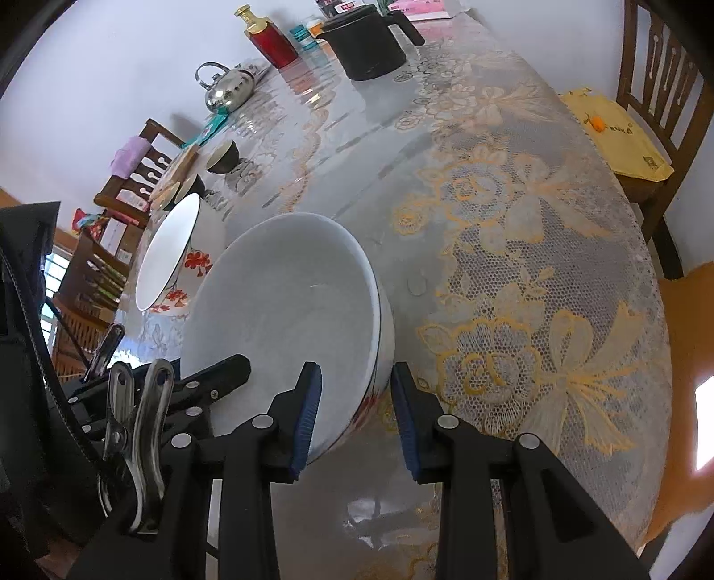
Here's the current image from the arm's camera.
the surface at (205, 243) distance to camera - 20.3 centimeters
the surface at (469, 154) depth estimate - 17.4 centimeters
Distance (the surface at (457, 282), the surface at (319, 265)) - 7.7 centimeters
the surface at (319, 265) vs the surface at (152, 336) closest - the surface at (319, 265)
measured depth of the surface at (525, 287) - 12.8 centimeters
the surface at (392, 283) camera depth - 16.6 centimeters
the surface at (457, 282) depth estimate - 14.8 centimeters
